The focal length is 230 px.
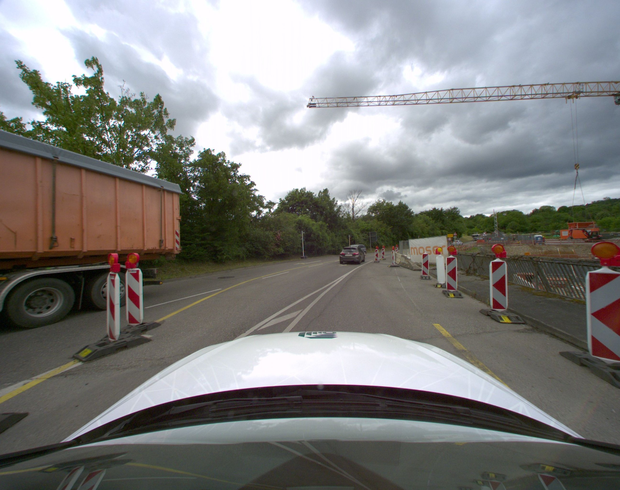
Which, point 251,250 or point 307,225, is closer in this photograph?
point 251,250

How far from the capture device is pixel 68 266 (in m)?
5.27

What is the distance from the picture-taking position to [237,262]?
18998 millimetres

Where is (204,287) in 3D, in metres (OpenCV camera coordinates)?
(-4.41, 1.73, 9.34)

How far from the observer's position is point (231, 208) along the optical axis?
17.5 meters

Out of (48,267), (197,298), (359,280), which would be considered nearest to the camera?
(48,267)

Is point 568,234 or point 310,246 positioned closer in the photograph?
point 310,246

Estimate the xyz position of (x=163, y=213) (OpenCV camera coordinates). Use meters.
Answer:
(-4.98, -0.97, 7.64)

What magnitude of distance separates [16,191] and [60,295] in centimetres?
223

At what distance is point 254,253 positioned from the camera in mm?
21406

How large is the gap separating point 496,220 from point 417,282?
65.7 meters

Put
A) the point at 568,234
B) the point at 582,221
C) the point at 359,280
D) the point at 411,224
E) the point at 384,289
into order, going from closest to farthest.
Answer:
the point at 384,289
the point at 359,280
the point at 582,221
the point at 411,224
the point at 568,234

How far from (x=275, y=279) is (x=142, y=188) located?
20.7ft

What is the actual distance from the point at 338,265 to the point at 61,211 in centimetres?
1542

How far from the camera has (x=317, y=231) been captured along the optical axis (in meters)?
28.5

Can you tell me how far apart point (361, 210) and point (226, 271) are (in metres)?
40.6

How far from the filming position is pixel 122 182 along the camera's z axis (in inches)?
255

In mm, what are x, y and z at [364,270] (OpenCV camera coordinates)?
(3273, 1703, 15145)

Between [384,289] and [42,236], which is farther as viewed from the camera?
[384,289]

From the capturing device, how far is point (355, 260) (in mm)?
19135

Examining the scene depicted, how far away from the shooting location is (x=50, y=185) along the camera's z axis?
198 inches

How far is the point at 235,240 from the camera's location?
20969 millimetres

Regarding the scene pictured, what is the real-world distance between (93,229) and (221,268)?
11.0m
